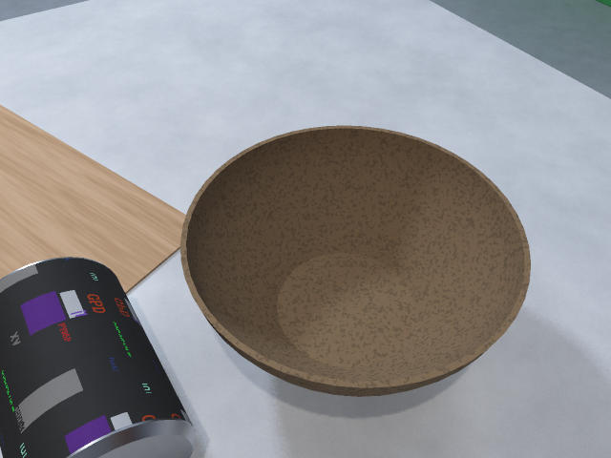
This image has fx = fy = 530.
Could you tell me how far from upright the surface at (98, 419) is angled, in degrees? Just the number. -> 82
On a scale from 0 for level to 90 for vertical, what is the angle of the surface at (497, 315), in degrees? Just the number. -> 69
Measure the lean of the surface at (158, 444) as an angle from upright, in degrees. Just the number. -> 0
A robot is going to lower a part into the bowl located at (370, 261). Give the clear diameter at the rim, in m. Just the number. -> 0.170
